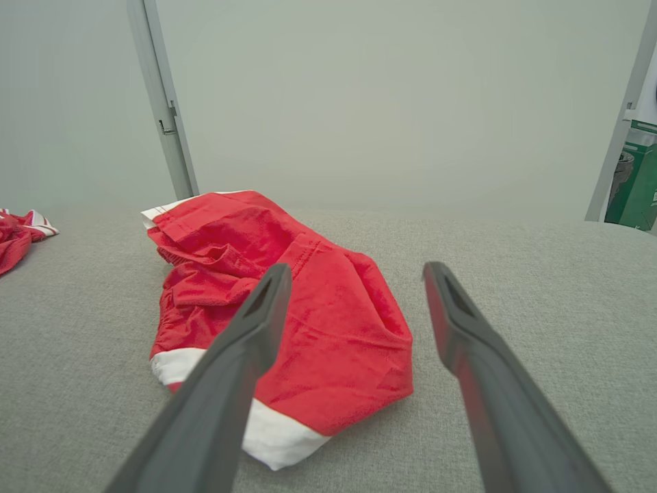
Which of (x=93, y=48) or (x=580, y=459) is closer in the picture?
(x=580, y=459)

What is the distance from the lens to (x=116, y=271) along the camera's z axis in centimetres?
35.9

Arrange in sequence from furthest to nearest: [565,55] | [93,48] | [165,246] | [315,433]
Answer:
[93,48] → [565,55] → [165,246] → [315,433]

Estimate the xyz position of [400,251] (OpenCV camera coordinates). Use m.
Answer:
(0.080, 0.006, 0.370)

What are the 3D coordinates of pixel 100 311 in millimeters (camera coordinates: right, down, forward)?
(-201, 57, 306)

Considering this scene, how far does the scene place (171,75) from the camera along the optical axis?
0.740m

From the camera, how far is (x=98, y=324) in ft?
0.956

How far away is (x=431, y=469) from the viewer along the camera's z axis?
7.24 inches

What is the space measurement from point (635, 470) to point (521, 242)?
25.4cm

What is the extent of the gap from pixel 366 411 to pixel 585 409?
0.142 meters

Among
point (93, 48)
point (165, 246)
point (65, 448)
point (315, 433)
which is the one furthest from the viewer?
point (93, 48)

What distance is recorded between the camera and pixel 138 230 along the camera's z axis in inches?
17.75

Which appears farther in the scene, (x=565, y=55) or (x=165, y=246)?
(x=565, y=55)

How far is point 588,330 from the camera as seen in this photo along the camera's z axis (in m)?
0.254

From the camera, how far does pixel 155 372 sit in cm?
22.6

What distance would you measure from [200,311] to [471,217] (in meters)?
0.362

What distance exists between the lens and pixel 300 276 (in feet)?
0.781

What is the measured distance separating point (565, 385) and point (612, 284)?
156 mm

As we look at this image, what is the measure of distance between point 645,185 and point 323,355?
140.4 cm

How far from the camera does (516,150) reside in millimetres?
656

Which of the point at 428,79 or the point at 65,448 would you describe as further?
the point at 428,79

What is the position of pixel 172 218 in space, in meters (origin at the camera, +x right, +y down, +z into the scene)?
(-0.145, -0.026, 0.322)

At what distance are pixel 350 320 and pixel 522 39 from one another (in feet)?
2.076
